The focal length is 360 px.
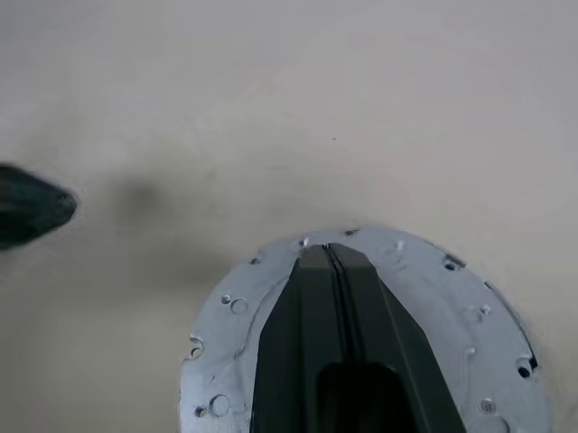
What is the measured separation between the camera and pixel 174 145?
0.702ft

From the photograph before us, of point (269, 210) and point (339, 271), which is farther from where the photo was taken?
point (269, 210)

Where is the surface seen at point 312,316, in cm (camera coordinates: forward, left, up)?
(6.3, -0.5, -1.8)

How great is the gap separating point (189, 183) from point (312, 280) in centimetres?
13.6

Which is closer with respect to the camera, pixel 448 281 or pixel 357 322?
pixel 357 322

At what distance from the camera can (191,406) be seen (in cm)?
8.7

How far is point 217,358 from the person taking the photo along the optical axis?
0.093 meters

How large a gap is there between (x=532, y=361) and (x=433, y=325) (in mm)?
24

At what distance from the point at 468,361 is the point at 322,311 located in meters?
0.050

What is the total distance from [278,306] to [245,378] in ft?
0.079

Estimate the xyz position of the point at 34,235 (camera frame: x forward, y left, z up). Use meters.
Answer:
(0.110, 0.078, -0.006)

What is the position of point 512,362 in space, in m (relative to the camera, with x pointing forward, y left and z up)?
(0.088, -0.057, -0.036)

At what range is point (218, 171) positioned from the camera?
0.196 m

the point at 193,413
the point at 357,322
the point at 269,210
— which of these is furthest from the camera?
the point at 269,210

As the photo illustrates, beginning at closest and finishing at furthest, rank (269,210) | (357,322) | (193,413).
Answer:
1. (357,322)
2. (193,413)
3. (269,210)

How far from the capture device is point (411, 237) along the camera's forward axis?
0.383 feet

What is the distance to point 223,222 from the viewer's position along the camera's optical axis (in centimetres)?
17.3

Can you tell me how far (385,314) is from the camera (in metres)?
0.064

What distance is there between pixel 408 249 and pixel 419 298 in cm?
1.8

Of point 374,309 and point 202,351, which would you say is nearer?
point 374,309

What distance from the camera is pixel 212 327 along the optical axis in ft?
0.326

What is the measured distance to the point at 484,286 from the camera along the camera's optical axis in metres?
0.102
